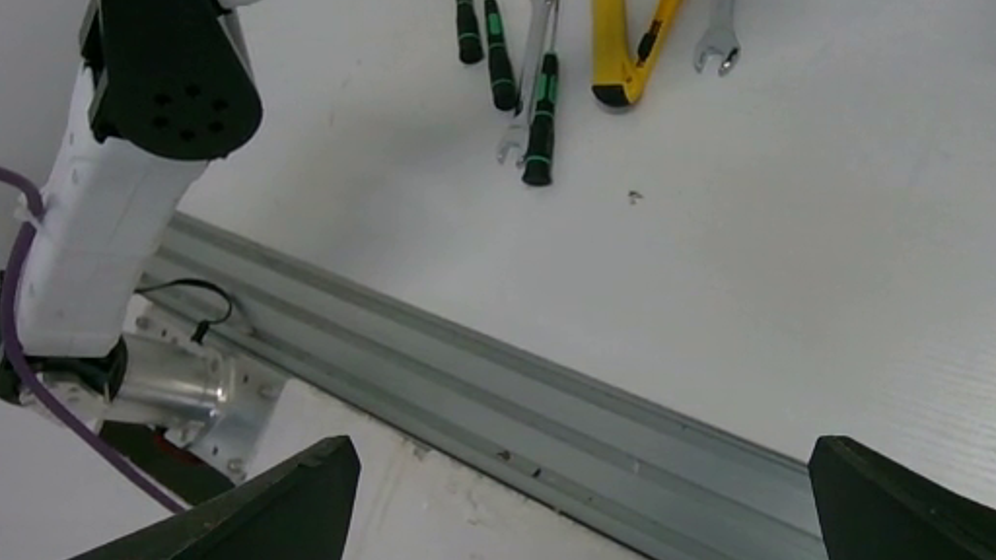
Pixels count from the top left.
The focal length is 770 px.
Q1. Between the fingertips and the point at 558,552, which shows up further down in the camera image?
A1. The point at 558,552.

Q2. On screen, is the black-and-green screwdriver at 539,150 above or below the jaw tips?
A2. Above.

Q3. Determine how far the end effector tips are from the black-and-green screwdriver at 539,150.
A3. 38.5 centimetres.

